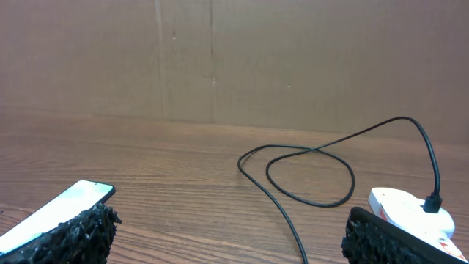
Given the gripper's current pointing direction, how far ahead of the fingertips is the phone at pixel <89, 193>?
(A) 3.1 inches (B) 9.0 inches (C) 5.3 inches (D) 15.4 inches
B
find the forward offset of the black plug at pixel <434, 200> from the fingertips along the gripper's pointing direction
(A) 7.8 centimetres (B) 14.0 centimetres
B
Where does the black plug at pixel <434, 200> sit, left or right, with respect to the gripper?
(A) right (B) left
A
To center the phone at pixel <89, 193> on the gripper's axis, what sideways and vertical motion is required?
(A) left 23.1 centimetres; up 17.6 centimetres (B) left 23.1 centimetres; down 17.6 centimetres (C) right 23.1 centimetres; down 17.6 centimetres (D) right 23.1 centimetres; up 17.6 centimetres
B
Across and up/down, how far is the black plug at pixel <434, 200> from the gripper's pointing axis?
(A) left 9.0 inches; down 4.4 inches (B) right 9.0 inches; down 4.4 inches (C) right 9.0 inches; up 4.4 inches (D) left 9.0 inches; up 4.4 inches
B
